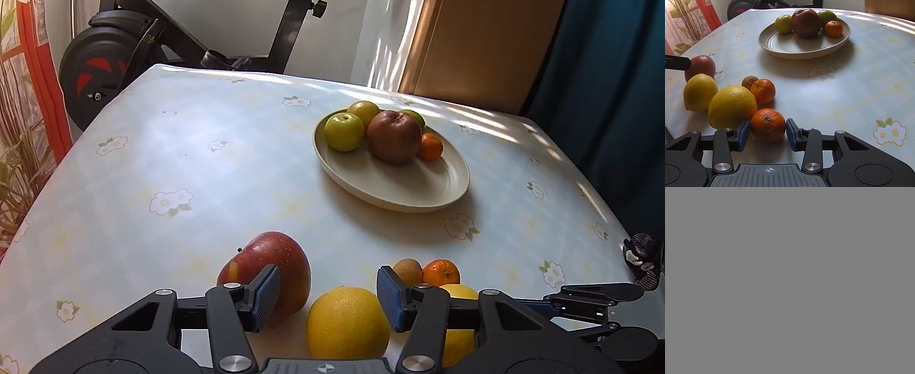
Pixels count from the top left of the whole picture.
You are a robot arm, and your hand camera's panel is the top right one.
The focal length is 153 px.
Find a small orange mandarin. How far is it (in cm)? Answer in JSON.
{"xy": [768, 124], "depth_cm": 13.4}
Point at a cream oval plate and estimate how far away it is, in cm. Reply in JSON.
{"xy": [775, 46], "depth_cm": 31.9}
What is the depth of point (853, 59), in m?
0.23
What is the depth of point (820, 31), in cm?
31.7
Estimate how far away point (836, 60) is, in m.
0.24
